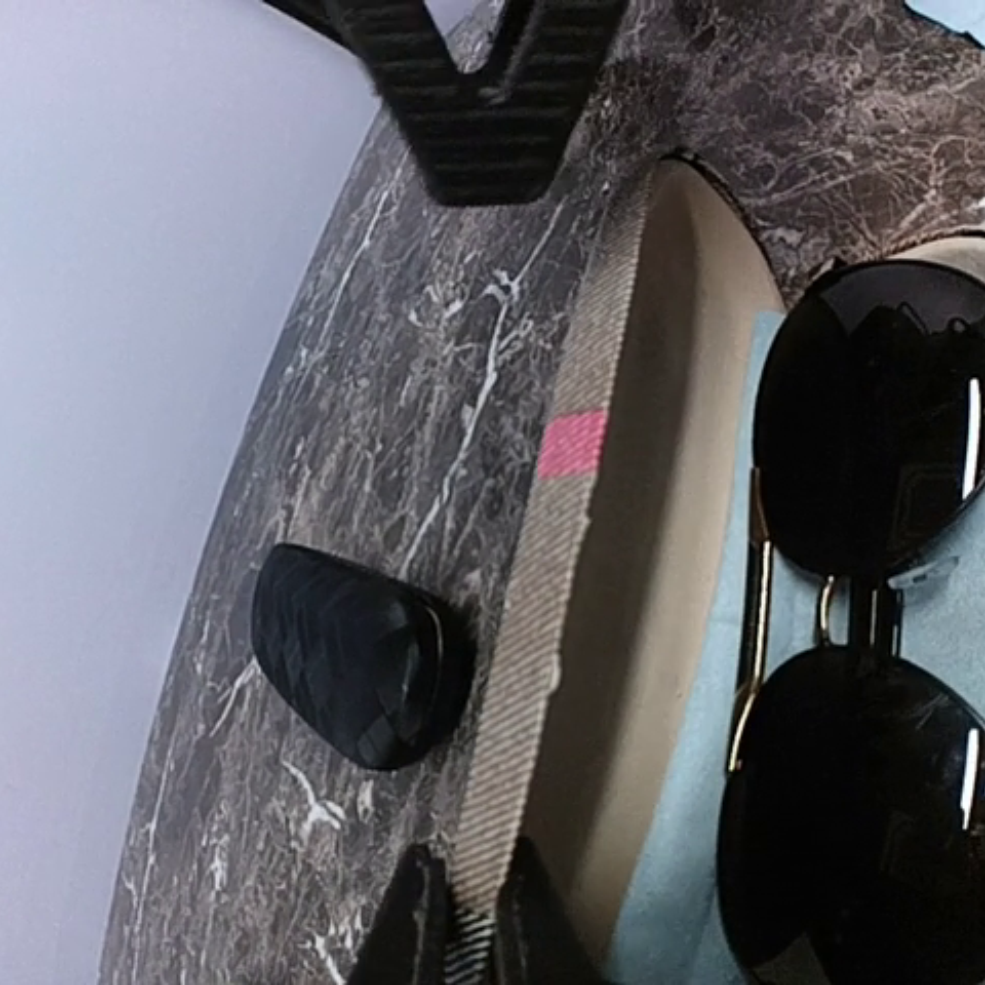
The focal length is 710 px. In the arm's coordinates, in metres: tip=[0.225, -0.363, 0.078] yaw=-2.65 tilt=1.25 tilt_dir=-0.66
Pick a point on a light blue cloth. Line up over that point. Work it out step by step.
Light blue cloth: pixel (971, 620)
Where the gripper would land: (601, 872)
Offset right in the picture ≈ 0.066 m
Offset up in the picture ≈ 0.026 m
Picture right, in the arm's axes = (cos(yaw), sin(yaw)) = (cos(-2.65), sin(-2.65)) = (-0.882, -0.472)
Picture up, in the arm's axes = (-sin(yaw), cos(yaw)) = (0.472, -0.882)
Move = offset right * picture right + offset up * picture up = 0.066 * (-0.882, -0.472) + 0.026 * (0.472, -0.882) = (-0.046, -0.054) m
New position = tip + move = (0.225, -0.363) + (-0.046, -0.054) = (0.179, -0.417) m
Length of the move = sqrt((-0.046)^2 + (-0.054)^2) = 0.071 m
Lined up before moving (within 0.02 m)? 0.071 >= 0.02, so no
